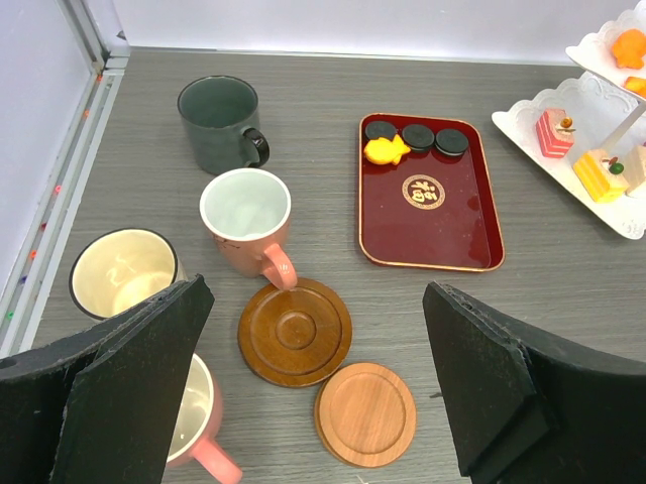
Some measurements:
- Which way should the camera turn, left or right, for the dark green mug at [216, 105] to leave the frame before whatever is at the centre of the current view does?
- right
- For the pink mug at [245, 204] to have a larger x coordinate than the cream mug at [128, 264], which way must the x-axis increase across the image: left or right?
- right
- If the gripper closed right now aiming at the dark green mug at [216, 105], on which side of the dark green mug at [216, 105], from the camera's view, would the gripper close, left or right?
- right
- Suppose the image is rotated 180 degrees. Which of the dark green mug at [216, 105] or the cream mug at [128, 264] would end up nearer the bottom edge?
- the dark green mug
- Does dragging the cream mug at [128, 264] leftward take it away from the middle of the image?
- yes
